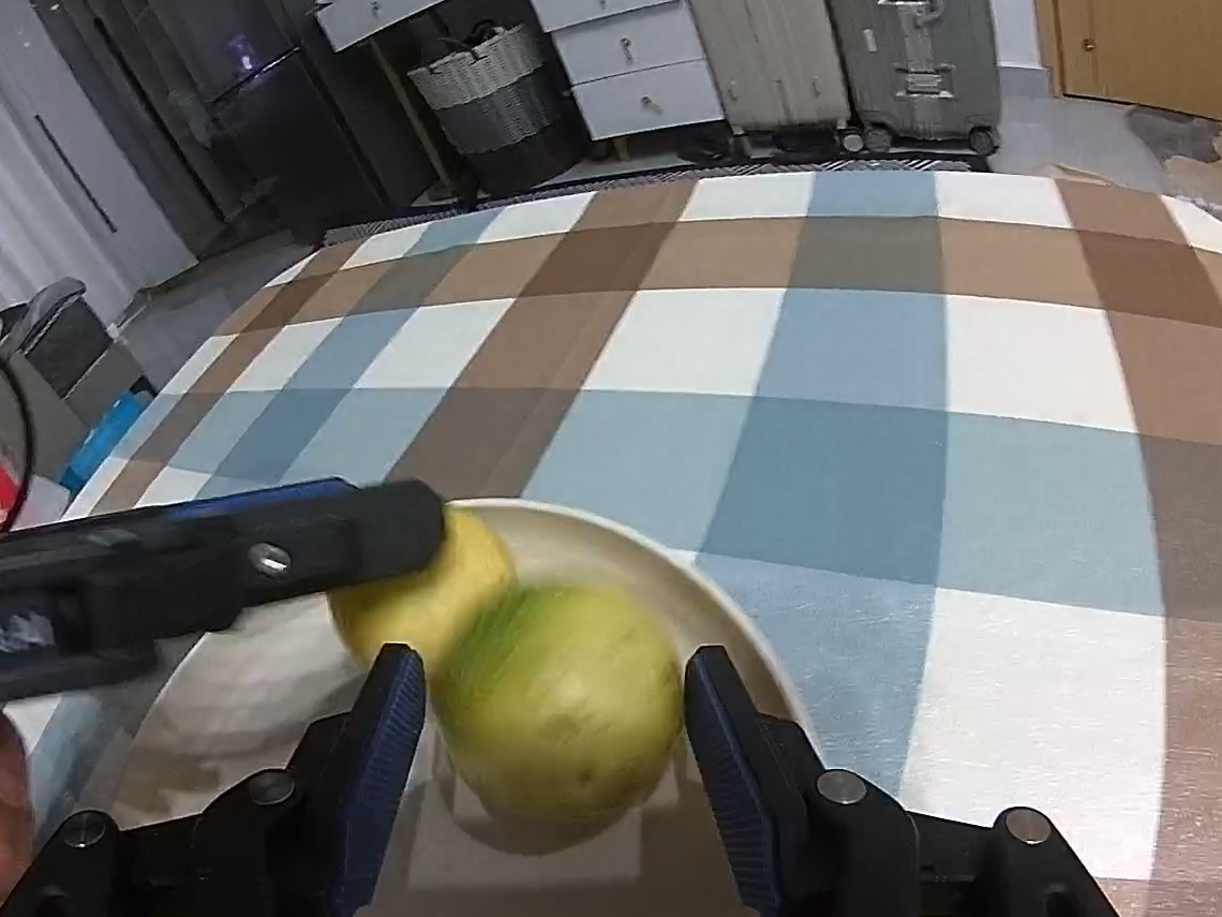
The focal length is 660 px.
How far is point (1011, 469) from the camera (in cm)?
15.4
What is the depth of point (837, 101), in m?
1.173
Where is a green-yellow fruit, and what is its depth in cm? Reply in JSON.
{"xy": [561, 691], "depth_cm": 10.3}
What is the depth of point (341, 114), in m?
1.699
